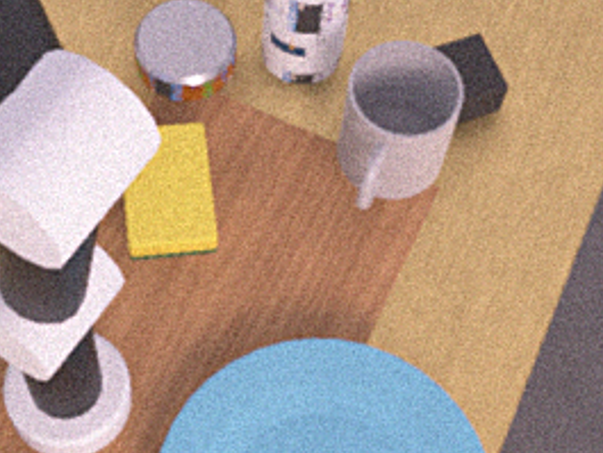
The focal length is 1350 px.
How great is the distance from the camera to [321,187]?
109.1 centimetres

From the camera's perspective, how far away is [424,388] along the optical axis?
1.00 meters

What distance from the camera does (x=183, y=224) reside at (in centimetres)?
104.1

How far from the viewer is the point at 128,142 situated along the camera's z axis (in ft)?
2.01

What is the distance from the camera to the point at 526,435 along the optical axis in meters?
1.88

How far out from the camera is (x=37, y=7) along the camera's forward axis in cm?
67.4
